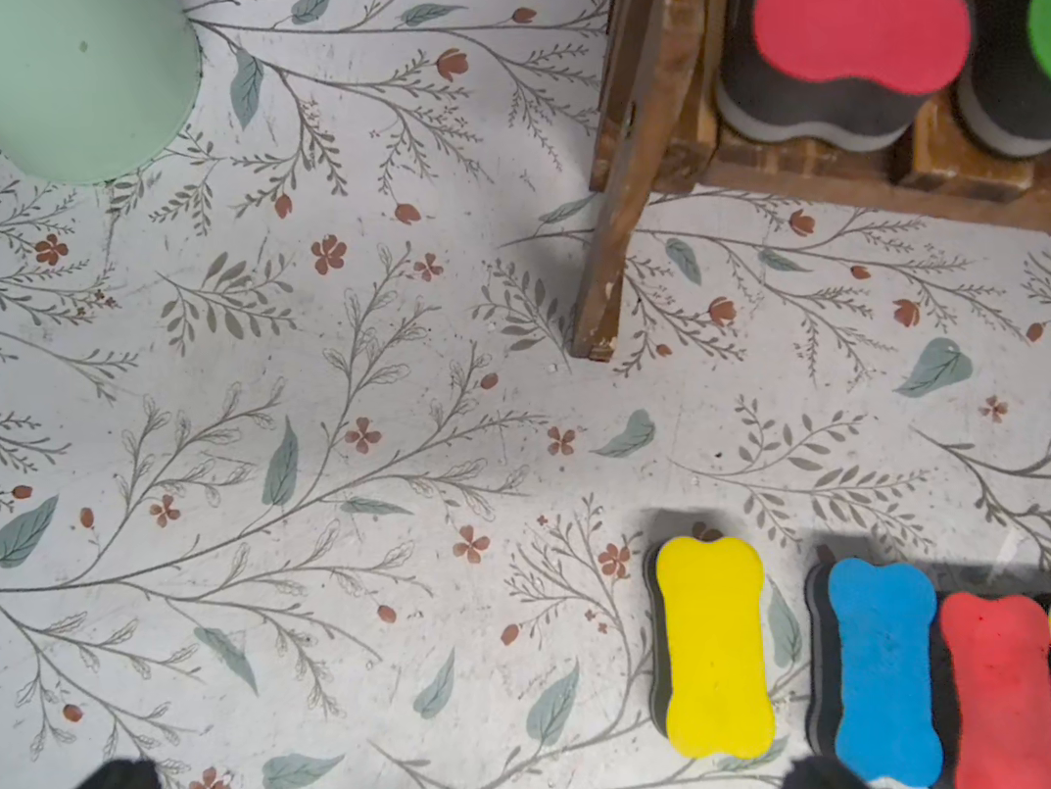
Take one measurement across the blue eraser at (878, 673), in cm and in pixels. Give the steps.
True span ≈ 3.1 cm
Endpoints: (842, 675), (930, 671)
Span in pixels = √((930 − 842)² + (675 − 671)²) = 88 px
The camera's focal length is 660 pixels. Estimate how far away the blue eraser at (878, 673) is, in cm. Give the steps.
Depth = focal length × true span ÷ span in pixels = 660 × 3.1 ÷ 88 = 23.2 cm
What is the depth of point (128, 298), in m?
0.294
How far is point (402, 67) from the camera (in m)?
0.313
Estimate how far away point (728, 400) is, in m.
0.275
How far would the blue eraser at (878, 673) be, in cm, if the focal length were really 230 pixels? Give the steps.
Depth = focal length × true span ÷ span in pixels = 230 × 3.1 ÷ 88 = 8.1 cm
